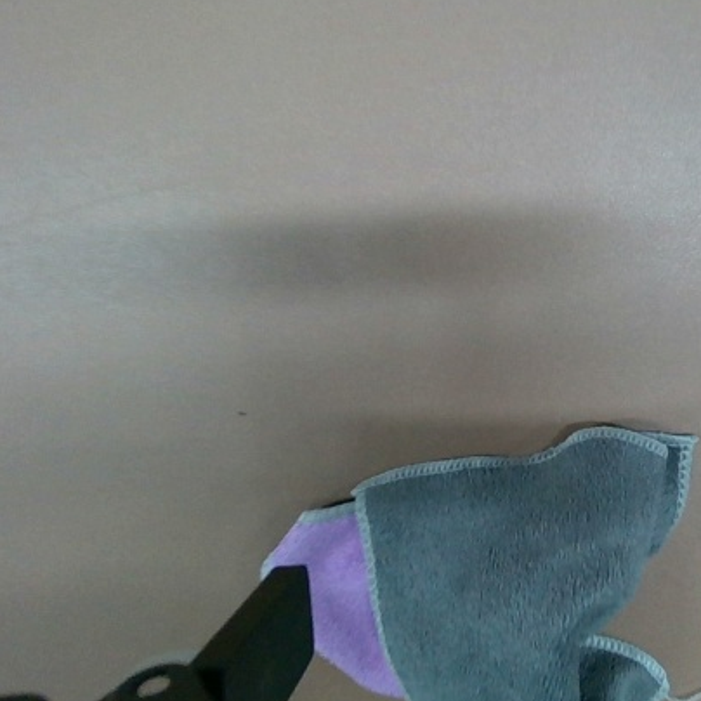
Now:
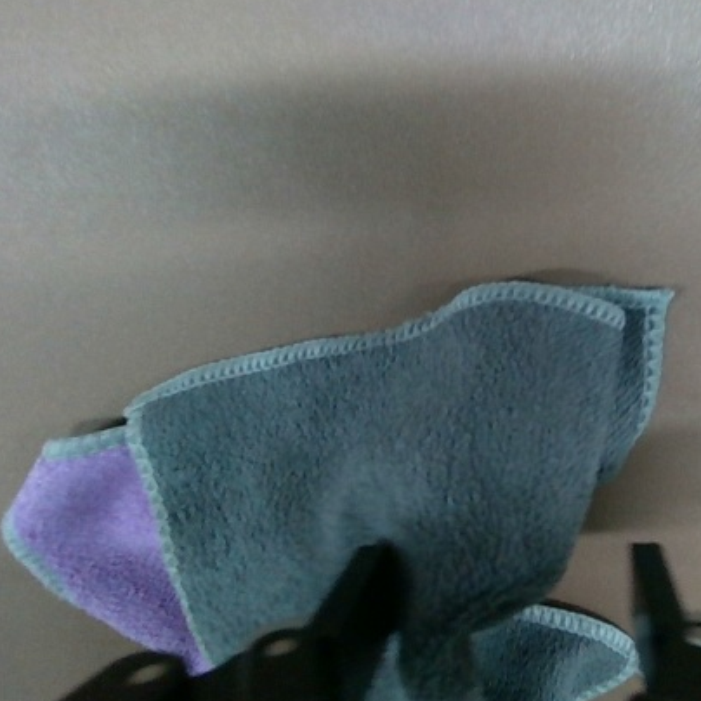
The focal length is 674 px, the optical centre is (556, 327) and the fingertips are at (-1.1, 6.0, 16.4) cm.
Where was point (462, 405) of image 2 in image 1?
[580, 497]
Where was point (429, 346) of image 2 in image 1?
[552, 466]
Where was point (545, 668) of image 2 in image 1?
[612, 684]
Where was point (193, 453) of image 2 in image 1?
[395, 523]
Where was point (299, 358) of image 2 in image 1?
[466, 466]
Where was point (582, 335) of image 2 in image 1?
[644, 459]
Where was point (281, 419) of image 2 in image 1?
[451, 504]
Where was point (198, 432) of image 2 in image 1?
[399, 509]
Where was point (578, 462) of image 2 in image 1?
[646, 536]
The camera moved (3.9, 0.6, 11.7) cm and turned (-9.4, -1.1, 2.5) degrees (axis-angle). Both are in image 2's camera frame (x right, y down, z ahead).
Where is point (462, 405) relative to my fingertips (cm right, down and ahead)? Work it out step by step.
Match in image 1: (580, 497)
Lens distortion: small
With the camera's turn undone = (580, 497) rotated by (9.4, 1.1, -2.5) degrees = (597, 382)
Disparity in x = 597 - 462 = 135 px
Pixels from centre = 597 - 556 = 41 px
Depth = (focal length × move right - pixels from centre × move ahead) / disparity = (674 × 3.9 - 41 × 11.7) / 135 = (2628.6 - 479.7) / 135 = 2148.9 / 135 = 15.9 cm
Right of the camera = (x - centre x) × depth / focal length = (462 - 556) × 15.9 / 674 = -2.2 cm
Down from the camera = (y - centre y) × depth / focal length = (405 - 327) × 15.9 / 674 = 1.8 cm
Offset = (right, down, depth) - fingertips = (-2.2, 1.8, 15.9) - (-1.1, 6.0, 16.4) = (-1.1, -4.2, -0.5) cm
Is that point where the fingertips would close? no
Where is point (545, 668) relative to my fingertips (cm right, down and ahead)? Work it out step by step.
Match in image 1: (612, 684)
Lens distortion: small
With the camera's turn undone = (612, 684) rotated by (9.4, 1.1, -2.5) degrees = (633, 550)
Disparity in y = 550 - 668 = -118 px
Pixels from centre = 550 - 327 = 223 px
Depth = (focal length × move down - pixels from centre × move ahead) / disparity = (674 × 0.6 - 223 × 11.7) / (-118) = (404.4 - 2609.1) / (-118) = -2204.7 / (-118) = 18.7 cm
Right of the camera = (x - centre x) × depth / focal length = (545 - 556) × 18.7 / 674 = -0.3 cm
Down from the camera = (y - centre y) × depth / focal length = (668 - 327) × 18.7 / 674 = 9.5 cm
Offset = (right, down, depth) - fingertips = (-0.3, 9.5, 18.7) - (-1.1, 6.0, 16.4) = (0.8, 3.5, 2.3) cm
Is that point where the fingertips would close? no
